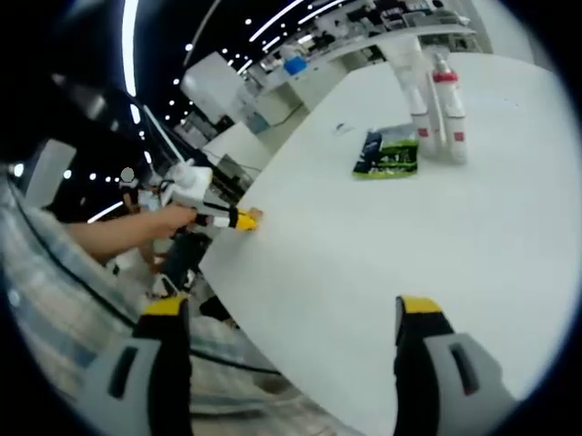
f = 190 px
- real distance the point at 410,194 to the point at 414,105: 124mm
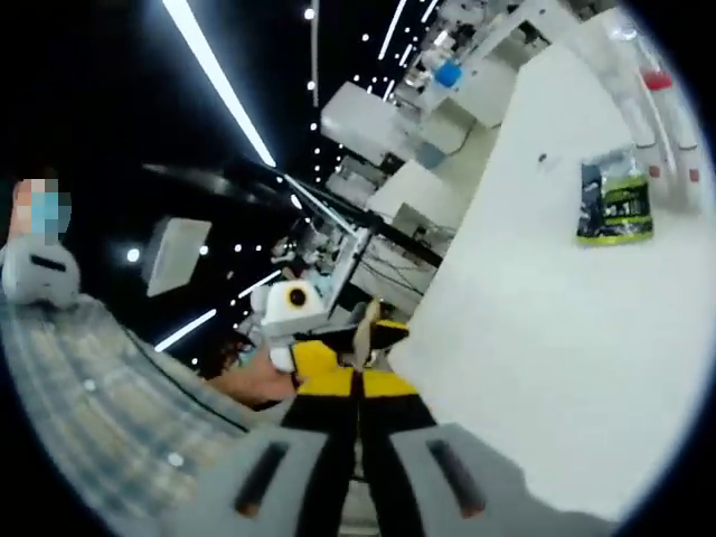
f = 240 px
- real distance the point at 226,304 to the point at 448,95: 5539mm
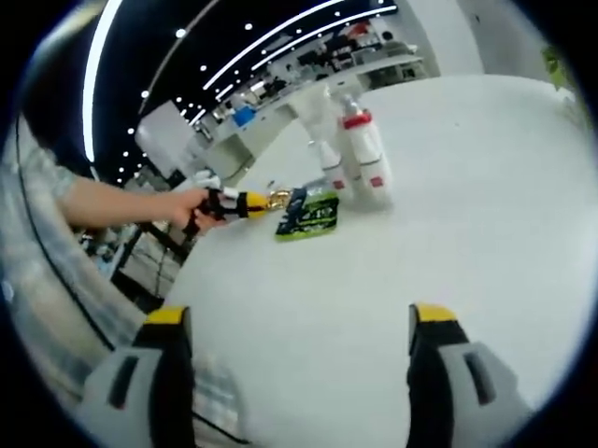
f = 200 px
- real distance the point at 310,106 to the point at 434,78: 829mm
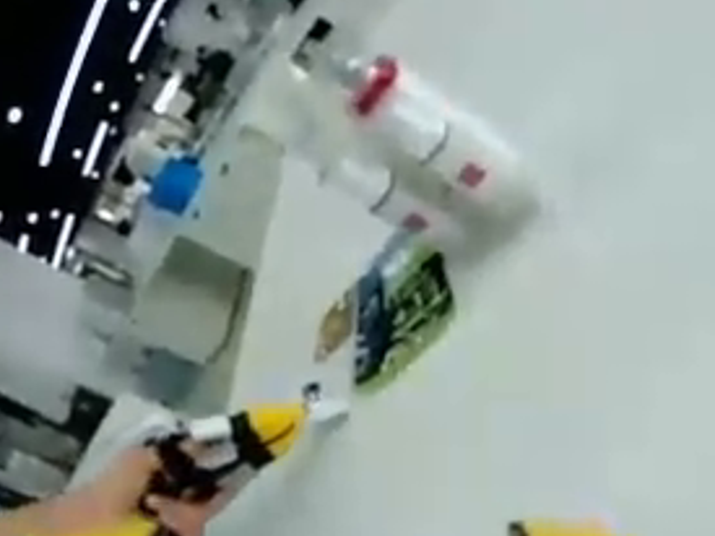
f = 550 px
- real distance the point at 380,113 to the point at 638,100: 161mm
